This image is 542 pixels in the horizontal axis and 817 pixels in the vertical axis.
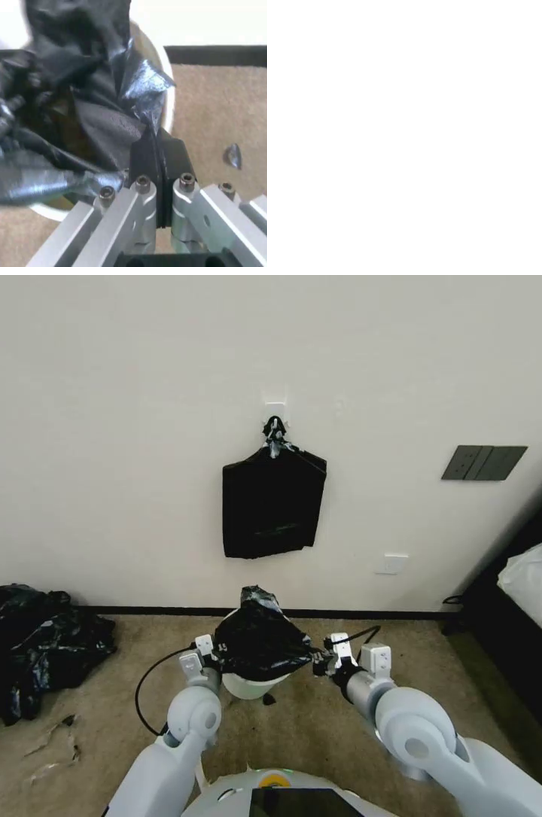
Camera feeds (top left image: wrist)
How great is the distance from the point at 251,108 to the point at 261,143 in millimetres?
77

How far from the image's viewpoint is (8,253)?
526 millimetres

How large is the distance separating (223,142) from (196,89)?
0.463 feet

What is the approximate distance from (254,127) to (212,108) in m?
0.11

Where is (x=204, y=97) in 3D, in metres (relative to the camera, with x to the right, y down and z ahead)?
(0.204, -0.078, 0.511)

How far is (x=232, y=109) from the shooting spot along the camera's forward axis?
0.48 meters

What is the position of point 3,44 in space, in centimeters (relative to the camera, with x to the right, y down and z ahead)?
(-55.7, -28.6, 77.8)

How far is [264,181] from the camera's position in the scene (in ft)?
1.33

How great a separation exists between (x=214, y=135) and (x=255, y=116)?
0.11 metres

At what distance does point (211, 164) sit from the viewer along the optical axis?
448mm

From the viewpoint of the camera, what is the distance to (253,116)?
1.497ft

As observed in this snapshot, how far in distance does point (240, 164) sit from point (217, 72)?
215 millimetres

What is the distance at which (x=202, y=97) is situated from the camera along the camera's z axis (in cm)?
51.3

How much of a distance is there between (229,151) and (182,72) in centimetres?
23.1

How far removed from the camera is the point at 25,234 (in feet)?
1.75

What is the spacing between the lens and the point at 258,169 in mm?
417

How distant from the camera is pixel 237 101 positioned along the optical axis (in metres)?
0.48

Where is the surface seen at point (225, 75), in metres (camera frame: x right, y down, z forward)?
(0.268, -0.126, 0.512)
